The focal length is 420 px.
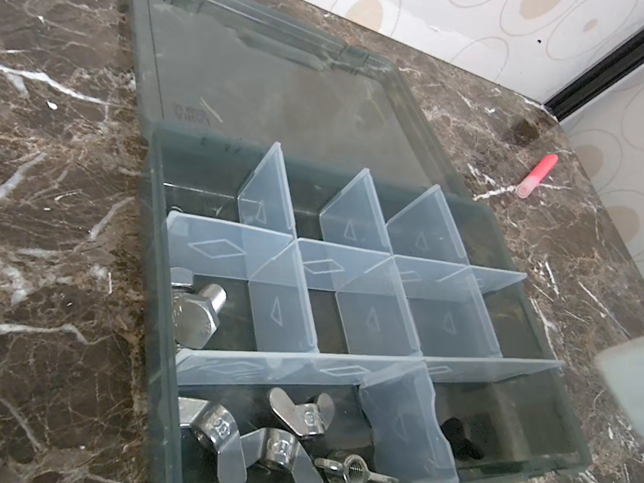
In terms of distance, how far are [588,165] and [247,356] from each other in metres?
0.807

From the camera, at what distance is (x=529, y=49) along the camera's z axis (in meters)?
0.745

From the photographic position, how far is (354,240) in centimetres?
30.8

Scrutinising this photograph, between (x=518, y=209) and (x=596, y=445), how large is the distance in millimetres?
247

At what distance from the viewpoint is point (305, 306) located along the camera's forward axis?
22.0 centimetres

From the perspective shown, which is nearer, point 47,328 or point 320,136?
point 47,328

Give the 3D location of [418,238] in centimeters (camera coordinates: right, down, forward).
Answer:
(7.0, 0.0, 35.7)

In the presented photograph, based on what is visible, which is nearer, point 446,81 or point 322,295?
point 322,295

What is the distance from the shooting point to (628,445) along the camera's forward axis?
46.4 centimetres

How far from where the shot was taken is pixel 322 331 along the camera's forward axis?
293 millimetres

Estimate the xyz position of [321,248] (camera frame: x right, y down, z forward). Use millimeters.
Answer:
(-3, 5, 251)

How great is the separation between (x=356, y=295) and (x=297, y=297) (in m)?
0.081

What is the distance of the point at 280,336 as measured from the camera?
0.235 meters

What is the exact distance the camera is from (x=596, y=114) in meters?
0.834

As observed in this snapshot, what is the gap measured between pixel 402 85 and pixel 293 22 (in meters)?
0.139

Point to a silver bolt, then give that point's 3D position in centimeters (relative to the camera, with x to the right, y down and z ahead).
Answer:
[194, 311], at (-6.3, 3.2, 19.7)

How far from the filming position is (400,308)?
269 millimetres

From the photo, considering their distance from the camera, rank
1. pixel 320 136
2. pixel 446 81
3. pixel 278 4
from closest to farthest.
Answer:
pixel 320 136, pixel 278 4, pixel 446 81
